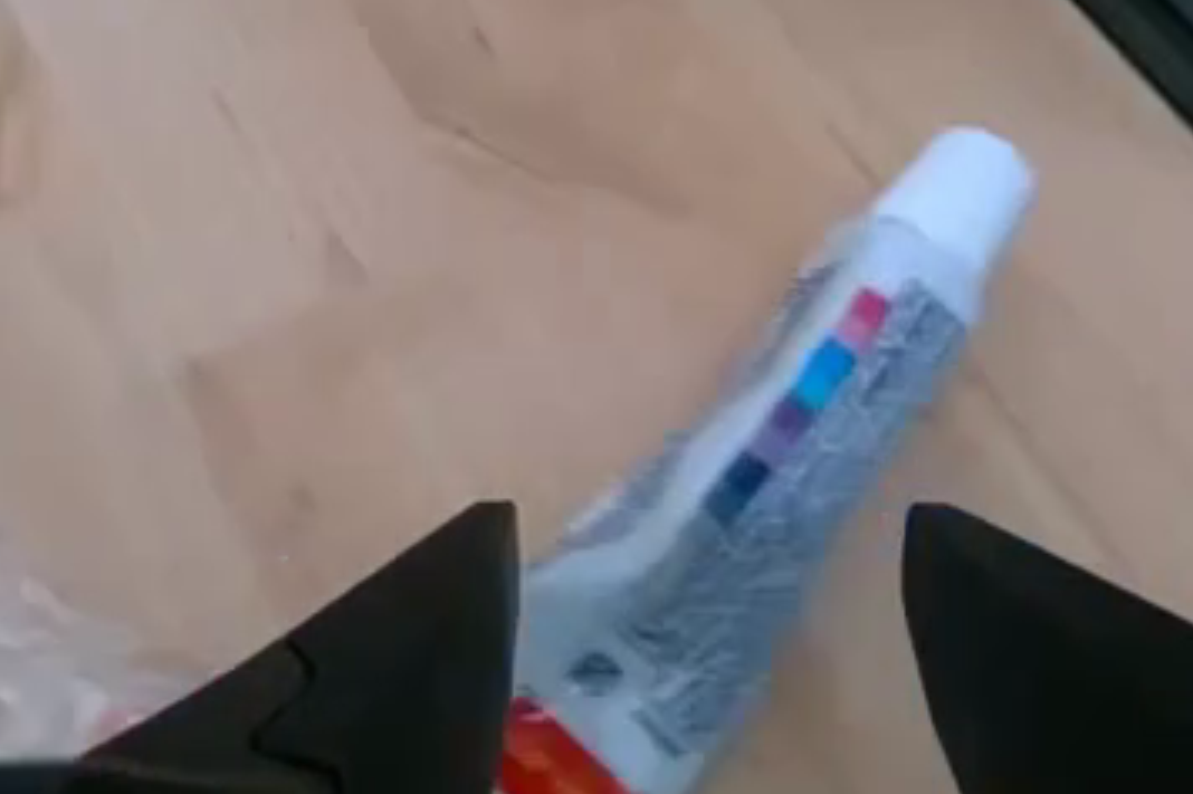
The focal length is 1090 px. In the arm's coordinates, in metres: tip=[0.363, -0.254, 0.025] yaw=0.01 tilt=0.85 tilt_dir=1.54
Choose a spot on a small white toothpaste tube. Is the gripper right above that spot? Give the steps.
Small white toothpaste tube: pixel (665, 591)
Going straight down, the gripper lands at: (710, 586)
Offset right in the picture ≈ -0.005 m
Offset up in the picture ≈ 0.000 m
Picture right, in the arm's axes = (cos(yaw), sin(yaw)) = (cos(0.01), sin(0.01)) = (1.000, 0.010)
Picture up, in the arm's axes = (-sin(yaw), cos(yaw)) = (-0.010, 1.000)
Move = offset right × picture right + offset up × picture up = -0.005 × (1.000, 0.010) + 0.000 × (-0.010, 1.000) = (-0.005, 0.000) m
Target = tip + move = (0.363, -0.254) + (-0.005, 0.000) = (0.358, -0.254) m
Distance to move = √((-0.005)² + 0.000²) = 0.005 m
Lined up (within 0.02 m)? 0.005 < 0.02, so yes
